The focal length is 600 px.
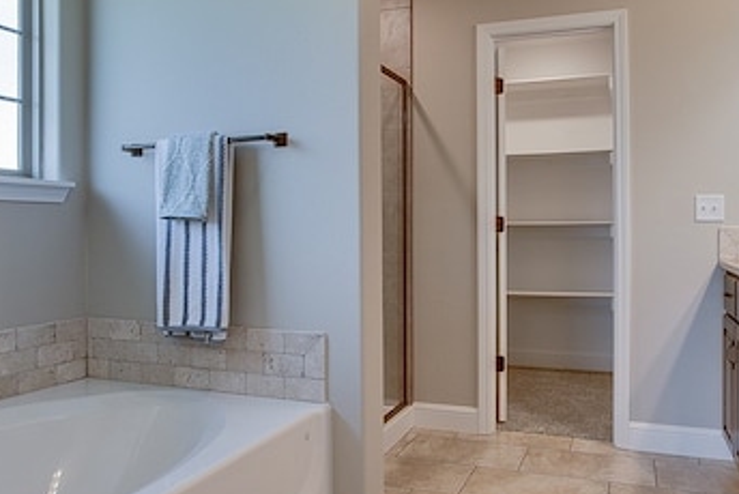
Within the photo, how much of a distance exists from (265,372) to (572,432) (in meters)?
1.81

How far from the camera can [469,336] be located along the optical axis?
311 centimetres

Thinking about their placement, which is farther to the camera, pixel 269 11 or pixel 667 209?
pixel 667 209

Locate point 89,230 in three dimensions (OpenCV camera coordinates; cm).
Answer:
(-106, -6, 234)

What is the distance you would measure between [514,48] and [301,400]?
305cm

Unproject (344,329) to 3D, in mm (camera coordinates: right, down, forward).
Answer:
(-75, 263, 1941)

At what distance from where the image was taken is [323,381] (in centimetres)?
196

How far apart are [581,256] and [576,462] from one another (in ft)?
6.72

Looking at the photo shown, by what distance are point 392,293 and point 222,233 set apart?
4.07ft

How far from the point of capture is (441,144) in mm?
3136

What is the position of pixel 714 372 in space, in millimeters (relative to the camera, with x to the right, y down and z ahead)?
(1591, 577, 2717)

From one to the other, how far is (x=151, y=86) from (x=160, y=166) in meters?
0.34

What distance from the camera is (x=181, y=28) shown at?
7.00ft

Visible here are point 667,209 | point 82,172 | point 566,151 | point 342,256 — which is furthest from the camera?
point 566,151

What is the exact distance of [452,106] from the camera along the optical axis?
3110mm

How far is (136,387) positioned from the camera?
219 cm

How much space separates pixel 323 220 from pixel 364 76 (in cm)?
48

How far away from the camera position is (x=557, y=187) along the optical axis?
14.6 feet

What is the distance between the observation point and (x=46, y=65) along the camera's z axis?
7.32 feet

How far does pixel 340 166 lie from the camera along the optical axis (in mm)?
1909

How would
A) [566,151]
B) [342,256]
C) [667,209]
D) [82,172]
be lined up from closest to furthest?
[342,256] < [82,172] < [667,209] < [566,151]

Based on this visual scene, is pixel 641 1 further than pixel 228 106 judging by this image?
Yes

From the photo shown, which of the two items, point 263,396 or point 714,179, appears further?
point 714,179
